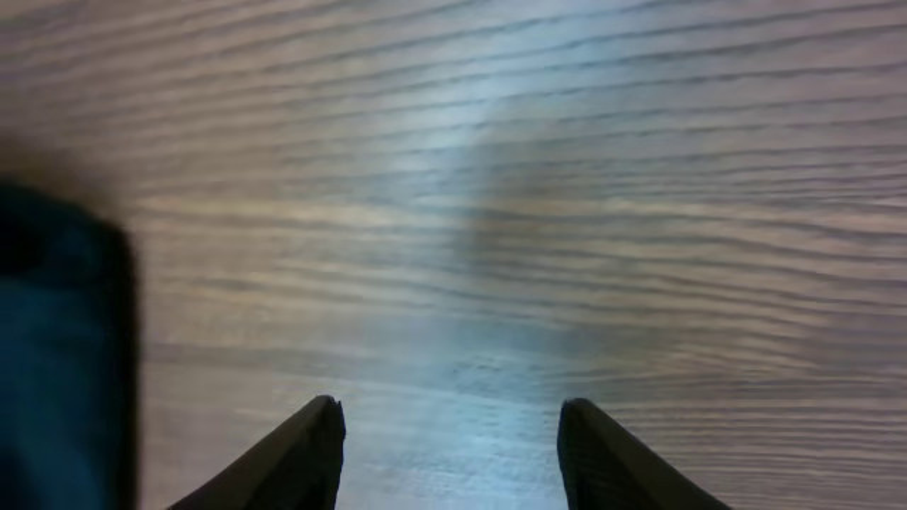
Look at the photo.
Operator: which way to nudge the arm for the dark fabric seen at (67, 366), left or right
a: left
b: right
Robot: a
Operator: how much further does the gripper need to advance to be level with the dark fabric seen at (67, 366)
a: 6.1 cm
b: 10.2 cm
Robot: b
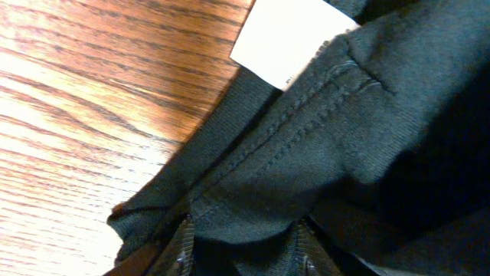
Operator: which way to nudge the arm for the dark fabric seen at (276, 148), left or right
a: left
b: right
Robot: b
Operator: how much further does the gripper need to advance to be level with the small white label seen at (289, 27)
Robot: 1.2 cm
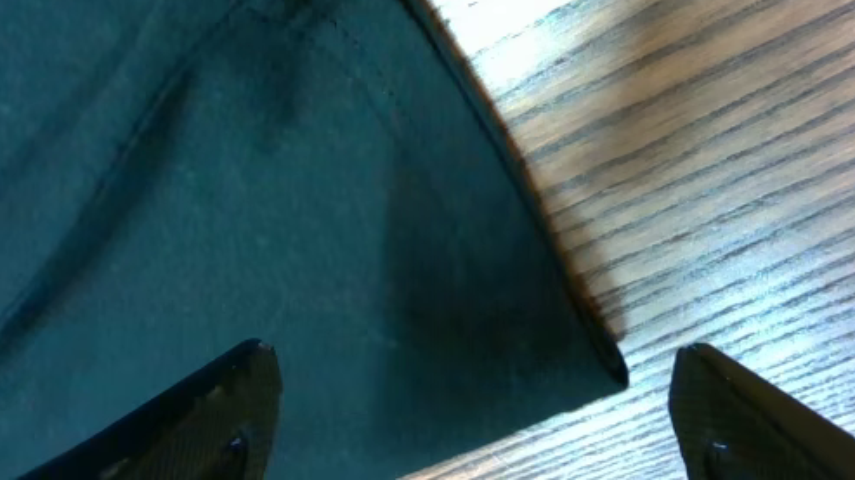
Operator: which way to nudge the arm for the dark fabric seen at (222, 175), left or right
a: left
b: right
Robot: a
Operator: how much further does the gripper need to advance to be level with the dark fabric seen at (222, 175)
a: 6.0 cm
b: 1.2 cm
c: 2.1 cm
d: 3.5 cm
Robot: a
